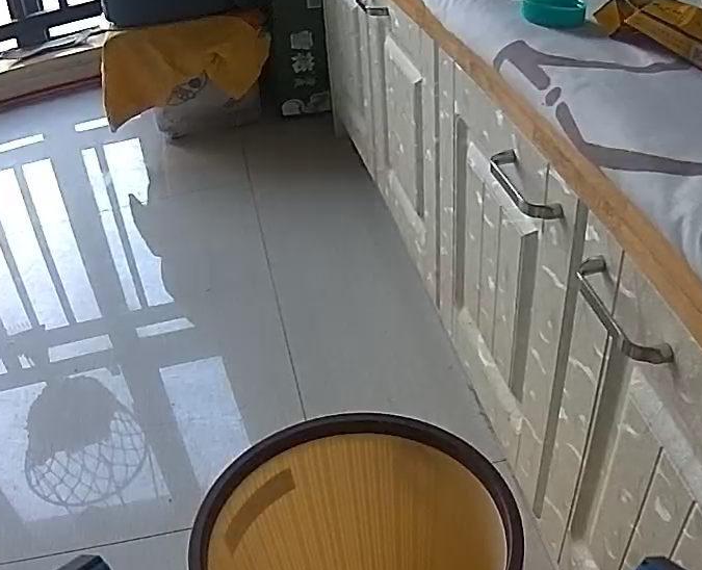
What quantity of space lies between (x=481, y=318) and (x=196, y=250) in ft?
2.137

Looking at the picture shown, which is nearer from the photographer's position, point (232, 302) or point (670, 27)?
point (670, 27)

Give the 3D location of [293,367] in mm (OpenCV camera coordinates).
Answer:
(-81, 116, 1089)

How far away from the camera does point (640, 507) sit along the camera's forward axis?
0.519 metres

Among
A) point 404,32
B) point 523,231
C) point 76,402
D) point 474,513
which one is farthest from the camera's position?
point 76,402

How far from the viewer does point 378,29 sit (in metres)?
1.077

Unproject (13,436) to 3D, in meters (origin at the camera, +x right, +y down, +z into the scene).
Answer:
(-0.487, 0.206, 1.026)

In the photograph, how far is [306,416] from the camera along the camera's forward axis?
3.314 ft

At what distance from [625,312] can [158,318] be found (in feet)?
2.819

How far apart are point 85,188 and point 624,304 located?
1.332 m

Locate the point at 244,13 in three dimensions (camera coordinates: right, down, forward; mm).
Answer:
(-221, -571, 1545)

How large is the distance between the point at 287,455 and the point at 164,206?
37.36 inches

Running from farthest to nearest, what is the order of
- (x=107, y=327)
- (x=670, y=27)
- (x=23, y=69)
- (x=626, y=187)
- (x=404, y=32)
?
(x=23, y=69), (x=107, y=327), (x=404, y=32), (x=670, y=27), (x=626, y=187)

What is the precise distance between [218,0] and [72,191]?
19.78 inches

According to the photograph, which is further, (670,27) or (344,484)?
(344,484)

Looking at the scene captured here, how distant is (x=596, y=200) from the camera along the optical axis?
0.452 m

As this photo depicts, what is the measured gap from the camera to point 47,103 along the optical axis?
2.020m

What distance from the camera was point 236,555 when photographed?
61.7 centimetres

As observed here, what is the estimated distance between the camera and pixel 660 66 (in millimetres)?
479

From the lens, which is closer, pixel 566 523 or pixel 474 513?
pixel 474 513

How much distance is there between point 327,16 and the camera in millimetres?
1512

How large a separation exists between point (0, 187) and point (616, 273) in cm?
152.1

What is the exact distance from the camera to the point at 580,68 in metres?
0.476
